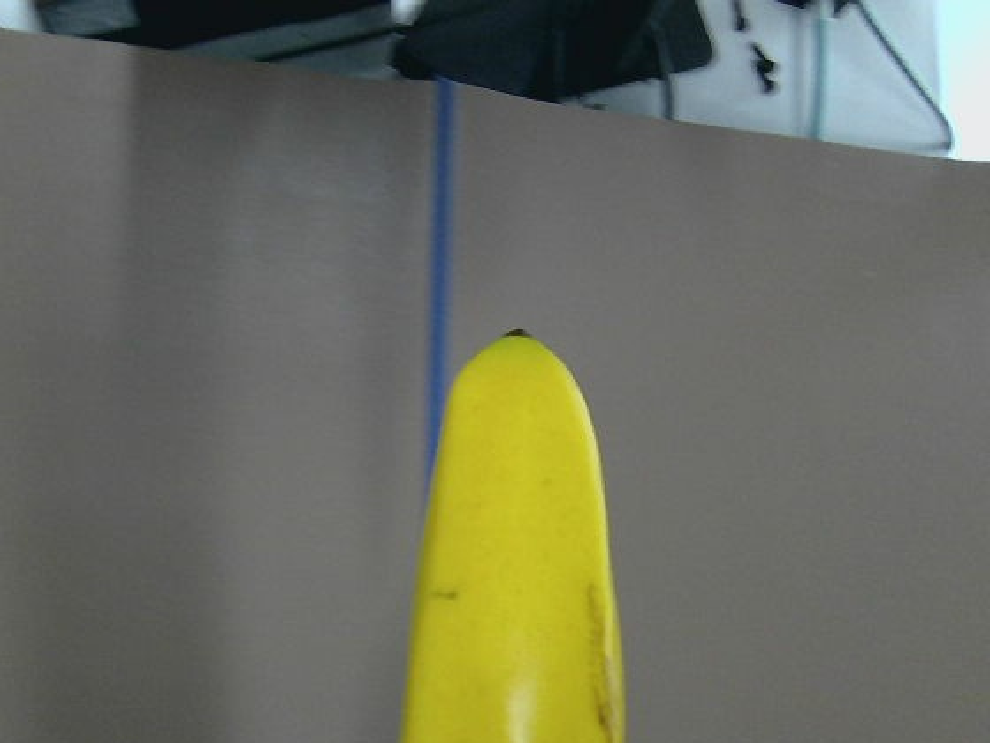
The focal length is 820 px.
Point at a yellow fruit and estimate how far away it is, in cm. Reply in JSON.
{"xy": [513, 724], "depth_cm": 12.3}
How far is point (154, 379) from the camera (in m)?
0.41
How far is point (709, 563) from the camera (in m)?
0.45
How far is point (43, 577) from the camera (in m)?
0.40
